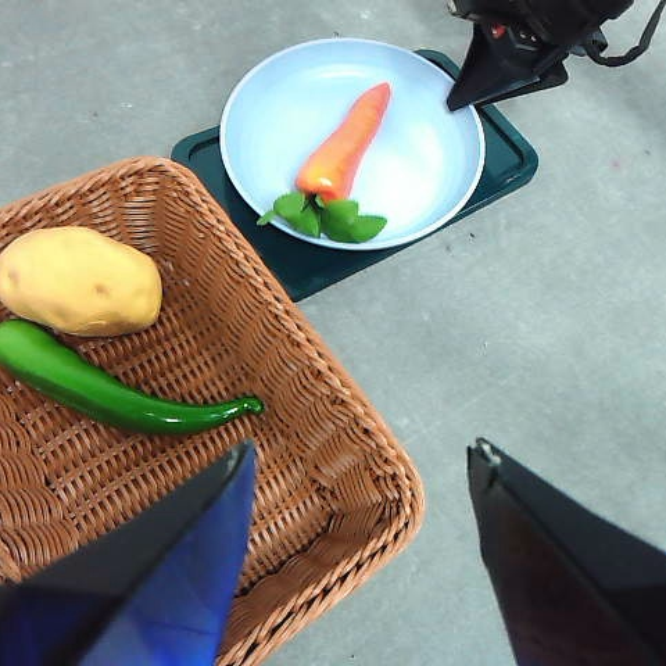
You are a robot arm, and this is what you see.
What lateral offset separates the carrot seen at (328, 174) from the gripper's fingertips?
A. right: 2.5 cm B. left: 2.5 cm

B

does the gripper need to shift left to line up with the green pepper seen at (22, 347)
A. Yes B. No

A

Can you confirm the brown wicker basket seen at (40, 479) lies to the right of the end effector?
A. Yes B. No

B

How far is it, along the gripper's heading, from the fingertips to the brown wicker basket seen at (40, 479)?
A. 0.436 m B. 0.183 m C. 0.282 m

B

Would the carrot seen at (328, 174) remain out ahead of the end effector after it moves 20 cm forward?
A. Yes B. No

A

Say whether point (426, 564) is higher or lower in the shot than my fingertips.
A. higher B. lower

B

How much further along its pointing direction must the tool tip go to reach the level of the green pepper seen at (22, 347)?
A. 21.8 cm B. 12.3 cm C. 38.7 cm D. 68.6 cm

A

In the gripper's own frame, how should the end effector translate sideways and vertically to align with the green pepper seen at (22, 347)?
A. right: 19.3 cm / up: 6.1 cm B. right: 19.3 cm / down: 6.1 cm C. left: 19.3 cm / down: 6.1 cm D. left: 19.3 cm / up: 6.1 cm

C

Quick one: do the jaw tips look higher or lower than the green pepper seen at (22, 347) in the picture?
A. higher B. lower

B

